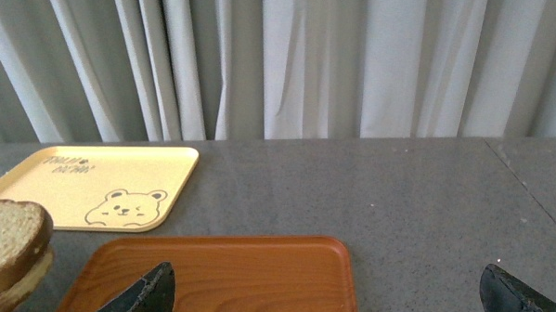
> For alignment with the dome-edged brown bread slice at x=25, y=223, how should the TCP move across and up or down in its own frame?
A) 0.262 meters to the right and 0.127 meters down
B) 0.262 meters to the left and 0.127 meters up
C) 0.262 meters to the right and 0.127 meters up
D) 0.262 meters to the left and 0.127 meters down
D
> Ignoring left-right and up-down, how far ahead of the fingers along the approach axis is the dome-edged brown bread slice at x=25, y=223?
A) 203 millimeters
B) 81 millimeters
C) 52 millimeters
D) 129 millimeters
A
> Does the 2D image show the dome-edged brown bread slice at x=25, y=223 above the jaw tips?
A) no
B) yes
B
